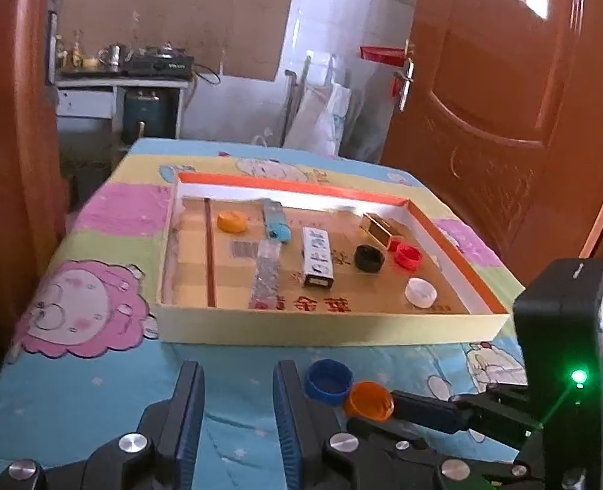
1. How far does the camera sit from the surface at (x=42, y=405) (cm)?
roughly 15.2 centimeters
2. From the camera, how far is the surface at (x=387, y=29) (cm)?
roughly 205.5 centimeters
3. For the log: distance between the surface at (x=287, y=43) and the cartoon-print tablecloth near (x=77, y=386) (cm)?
roughly 223.3 centimeters
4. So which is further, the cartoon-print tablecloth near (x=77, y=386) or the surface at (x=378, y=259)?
the surface at (x=378, y=259)
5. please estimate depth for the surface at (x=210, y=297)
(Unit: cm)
roughly 26.9 centimeters
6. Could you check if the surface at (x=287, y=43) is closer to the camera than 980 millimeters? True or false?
false
